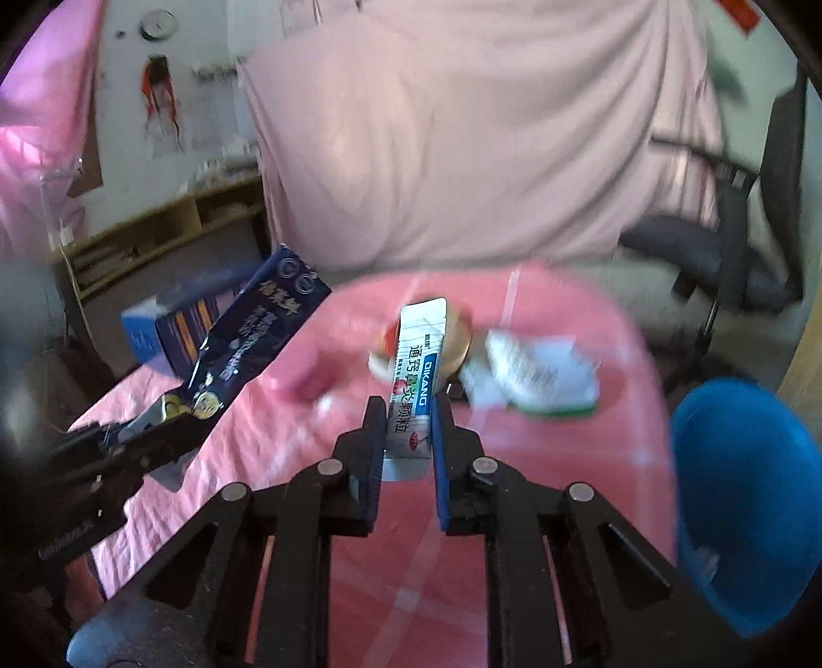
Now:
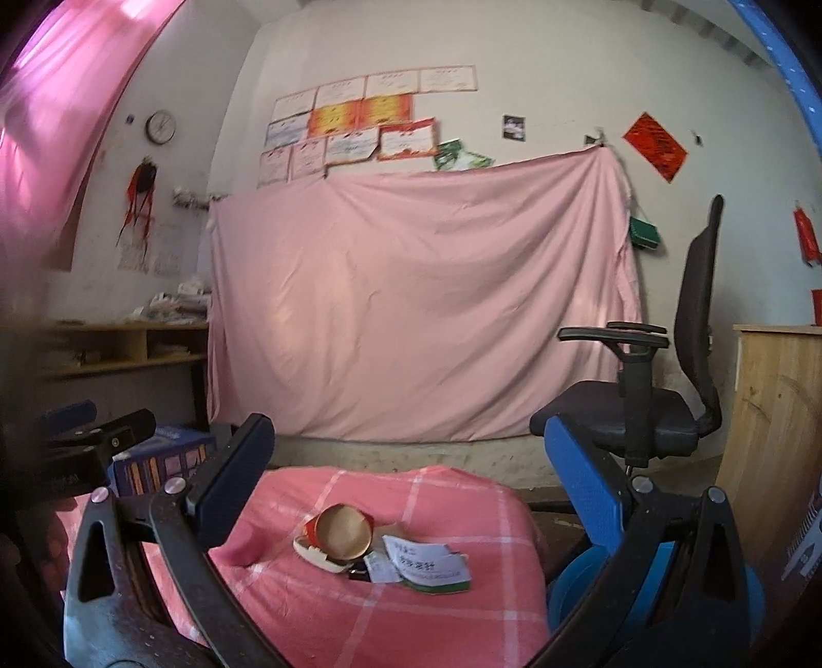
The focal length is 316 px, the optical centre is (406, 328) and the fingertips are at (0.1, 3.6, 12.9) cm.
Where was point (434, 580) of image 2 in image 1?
[556, 399]
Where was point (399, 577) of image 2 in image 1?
[506, 398]
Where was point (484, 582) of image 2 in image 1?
[610, 406]
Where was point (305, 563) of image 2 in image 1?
[384, 387]
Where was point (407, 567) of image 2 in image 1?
[519, 381]
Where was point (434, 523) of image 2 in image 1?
[540, 327]
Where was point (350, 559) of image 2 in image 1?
[442, 376]
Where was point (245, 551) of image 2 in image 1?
[310, 381]
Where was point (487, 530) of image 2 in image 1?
[602, 337]
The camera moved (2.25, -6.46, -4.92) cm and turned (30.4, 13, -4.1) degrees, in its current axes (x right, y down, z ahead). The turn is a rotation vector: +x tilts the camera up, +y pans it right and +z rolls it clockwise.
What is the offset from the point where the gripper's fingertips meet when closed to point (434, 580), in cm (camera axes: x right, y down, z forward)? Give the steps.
In image 1: (556, 399)
Lens distortion: too large to triangulate
Depth ~ 17.8 cm
Right of the camera ~ 2.1 cm
Down from the camera ~ 18.7 cm
Offset = (right, down, depth) - fingertips = (2.1, 18.7, 17.8) - (0.1, 3.6, 12.9) = (2.0, 15.1, 4.9) cm
Between the fingers? no
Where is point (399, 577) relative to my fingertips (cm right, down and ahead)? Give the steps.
In image 1: (506, 398)
Lens distortion: too large to triangulate
Depth ~ 19.2 cm
Right of the camera ~ -0.5 cm
Down from the camera ~ 19.6 cm
Offset = (right, down, depth) - fingertips = (-0.5, 19.6, 19.2) - (0.1, 3.6, 12.9) = (-0.6, 16.0, 6.3) cm
Between the fingers? no
